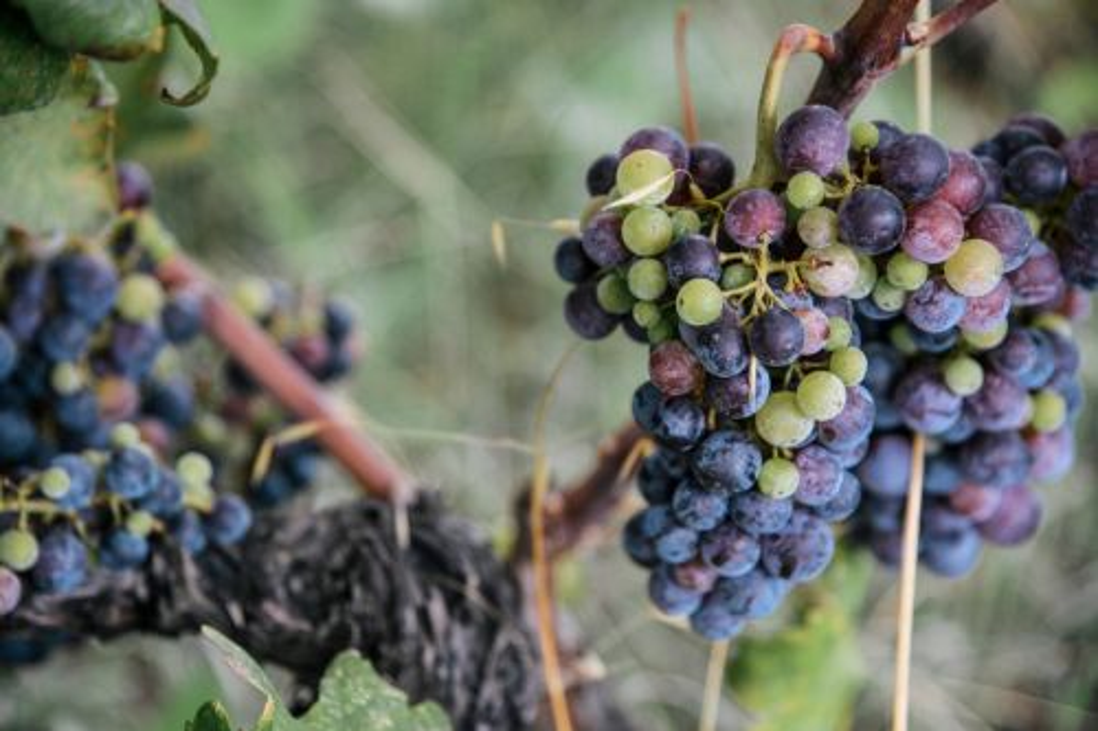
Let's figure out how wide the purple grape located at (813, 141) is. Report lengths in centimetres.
The purple grape located at (813, 141): about 1.3 centimetres.
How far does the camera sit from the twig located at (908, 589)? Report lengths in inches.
Depth: 16.5 inches.
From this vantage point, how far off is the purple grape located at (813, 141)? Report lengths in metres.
That's 0.347 metres.
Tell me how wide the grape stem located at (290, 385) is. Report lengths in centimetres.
roughly 1.0 centimetres
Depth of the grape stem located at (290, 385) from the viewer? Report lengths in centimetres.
Somewhere near 48.7 centimetres.
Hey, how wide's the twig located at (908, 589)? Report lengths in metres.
Around 0.003 metres, I'd say.
